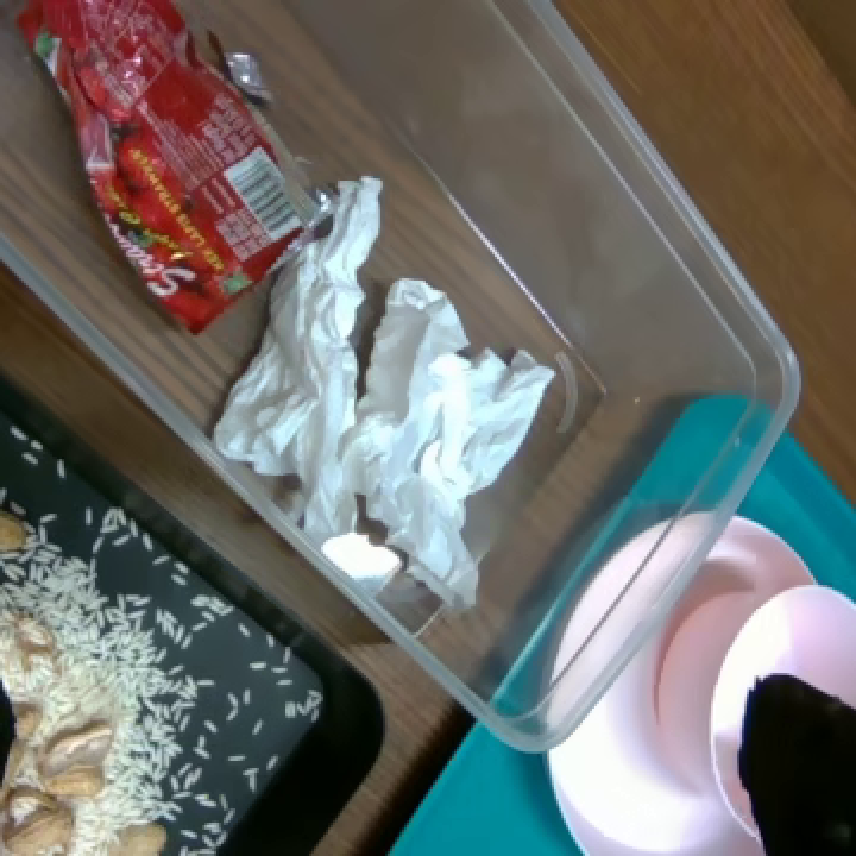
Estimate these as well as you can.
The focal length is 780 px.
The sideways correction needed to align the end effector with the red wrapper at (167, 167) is 77 millimeters to the left.
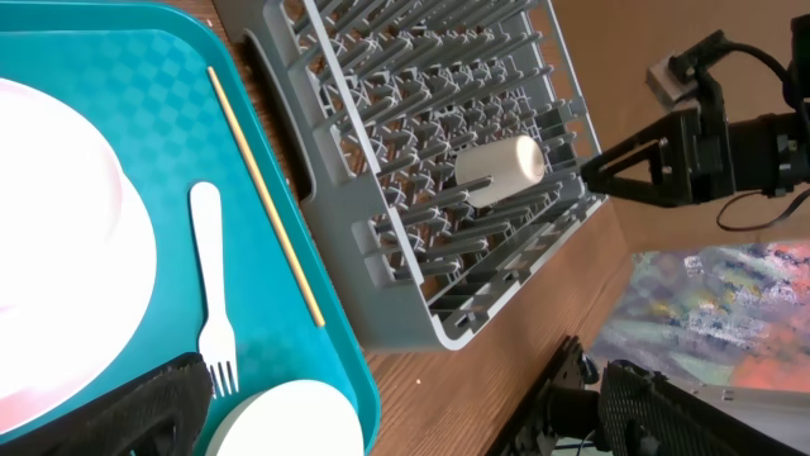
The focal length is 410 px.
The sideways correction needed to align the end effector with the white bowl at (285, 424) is 86 millimeters to the left.
